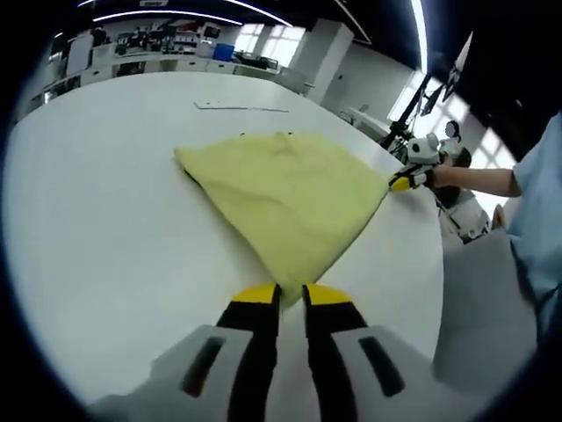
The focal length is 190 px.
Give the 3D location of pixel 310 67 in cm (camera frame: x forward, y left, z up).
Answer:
(330.2, -47.7, 314.2)

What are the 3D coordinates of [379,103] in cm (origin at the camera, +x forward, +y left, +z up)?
(371.6, -226.7, 258.4)

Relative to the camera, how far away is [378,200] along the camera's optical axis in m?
0.30

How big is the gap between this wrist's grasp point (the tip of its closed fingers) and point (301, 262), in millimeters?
30

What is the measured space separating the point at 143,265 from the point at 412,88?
5193 mm

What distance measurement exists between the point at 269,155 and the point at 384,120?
477.6 centimetres

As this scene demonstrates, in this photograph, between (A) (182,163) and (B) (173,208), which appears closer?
(B) (173,208)

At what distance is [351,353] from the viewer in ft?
0.16

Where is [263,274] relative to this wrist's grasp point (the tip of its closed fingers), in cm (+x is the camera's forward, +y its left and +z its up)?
(1.0, 1.7, -0.2)

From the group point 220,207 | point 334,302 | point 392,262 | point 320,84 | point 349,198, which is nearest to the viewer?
point 334,302

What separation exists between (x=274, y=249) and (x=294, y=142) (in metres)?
0.22

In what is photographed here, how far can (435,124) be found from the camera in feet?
10.06

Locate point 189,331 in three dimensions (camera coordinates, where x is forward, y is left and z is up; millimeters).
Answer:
(83, 62, -77)

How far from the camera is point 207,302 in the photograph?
10.2 cm

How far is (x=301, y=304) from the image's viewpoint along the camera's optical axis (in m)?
0.13

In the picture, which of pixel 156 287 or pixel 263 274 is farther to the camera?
pixel 263 274

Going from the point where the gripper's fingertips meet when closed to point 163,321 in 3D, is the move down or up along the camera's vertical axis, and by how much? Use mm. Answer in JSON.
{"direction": "down", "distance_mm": 21}

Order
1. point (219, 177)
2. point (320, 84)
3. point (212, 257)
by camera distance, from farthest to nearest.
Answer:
point (320, 84), point (219, 177), point (212, 257)

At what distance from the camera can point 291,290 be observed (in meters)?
0.13

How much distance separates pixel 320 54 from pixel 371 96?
1.68 meters

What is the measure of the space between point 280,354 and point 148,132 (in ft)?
1.01

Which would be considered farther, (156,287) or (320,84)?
(320,84)

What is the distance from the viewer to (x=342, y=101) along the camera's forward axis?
4249 millimetres

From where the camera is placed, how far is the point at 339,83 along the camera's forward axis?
4081 millimetres

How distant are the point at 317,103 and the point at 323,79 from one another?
65.5cm

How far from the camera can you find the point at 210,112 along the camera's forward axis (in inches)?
12.50

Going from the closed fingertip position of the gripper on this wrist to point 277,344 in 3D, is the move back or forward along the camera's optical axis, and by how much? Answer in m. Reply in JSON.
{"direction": "back", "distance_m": 0.025}
